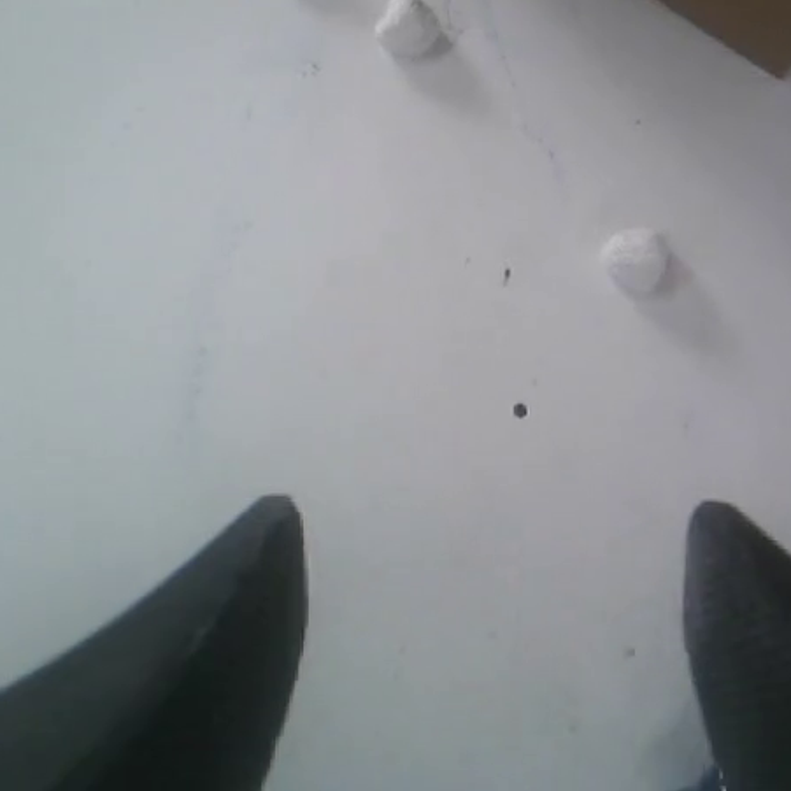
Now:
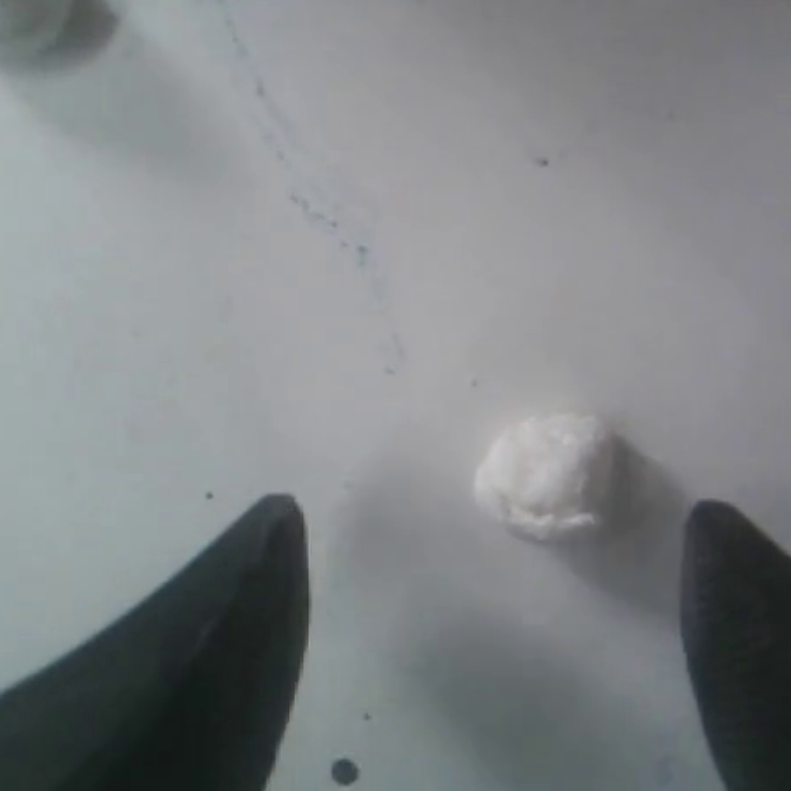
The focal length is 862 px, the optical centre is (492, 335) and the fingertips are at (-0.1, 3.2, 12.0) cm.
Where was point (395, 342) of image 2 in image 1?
[564, 194]
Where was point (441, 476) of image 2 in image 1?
[582, 256]
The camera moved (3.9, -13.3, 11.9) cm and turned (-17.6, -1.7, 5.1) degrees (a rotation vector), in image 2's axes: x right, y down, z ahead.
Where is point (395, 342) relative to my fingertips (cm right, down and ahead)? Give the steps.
Same point in image 1: (564, 194)
Lens distortion: small
With the camera's turn undone = (564, 194) rotated by (17.6, 1.7, -5.1) degrees = (572, -111)
Parallax in y = -111 - 342 = -453 px
Pixels from centre = -111 - 335 = -446 px
Depth = (focal length · move down - pixels from centre · move ahead) / parallax = (862 · (-13.3) - (-446) · 11.9) / (-453) = (-11464.6 - (-5307.4)) / (-453) = -6157.2 / (-453) = 13.6 cm
Right of the camera = (x - centre x) · depth / focal length = (395 - 492) · 13.6 / 862 = -1.5 cm
Down from the camera = (y - centre y) · depth / focal length = (342 - 335) · 13.6 / 862 = 0.1 cm
From the fingertips = (right, down, depth) - fingertips = (-1.5, 0.1, 13.6) - (-0.1, 3.2, 12.0) = (-1.4, -3.1, 1.6) cm
Between the fingers? no
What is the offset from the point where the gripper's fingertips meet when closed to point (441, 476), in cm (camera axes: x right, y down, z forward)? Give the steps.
Same point in image 1: (582, 256)
Lens distortion: small
With the camera's turn undone = (582, 256) rotated by (17.6, 1.7, -5.1) degrees = (596, -38)
Parallax in y = -38 - 476 = -514 px
Pixels from centre = -38 - 335 = -373 px
Depth = (focal length · move down - pixels from centre · move ahead) / parallax = (862 · (-13.3) - (-373) · 11.9) / (-514) = (-11464.6 - (-4438.7)) / (-514) = -7025.9 / (-514) = 13.7 cm
Right of the camera = (x - centre x) · depth / focal length = (441 - 492) · 13.7 / 862 = -0.8 cm
Down from the camera = (y - centre y) · depth / focal length = (476 - 335) · 13.7 / 862 = 2.2 cm
From the fingertips = (right, down, depth) - fingertips = (-0.8, 2.2, 13.7) - (-0.1, 3.2, 12.0) = (-0.7, -1.0, 1.7) cm
Between the fingers? no
